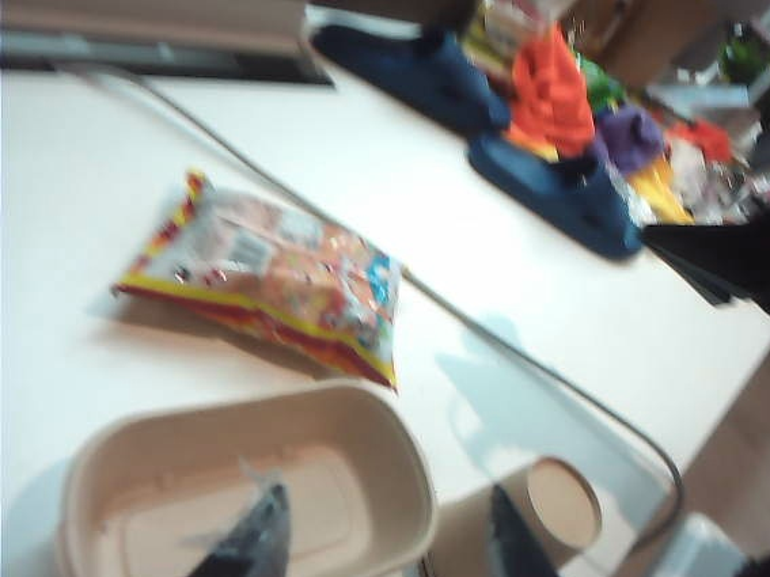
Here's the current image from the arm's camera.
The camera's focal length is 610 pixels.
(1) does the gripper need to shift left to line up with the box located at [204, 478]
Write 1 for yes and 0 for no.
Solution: 1
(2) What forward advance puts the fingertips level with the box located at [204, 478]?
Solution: Something like 0.176m.
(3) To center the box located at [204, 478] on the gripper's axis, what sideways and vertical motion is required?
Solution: Move the gripper 0.126m left and 0.193m down.
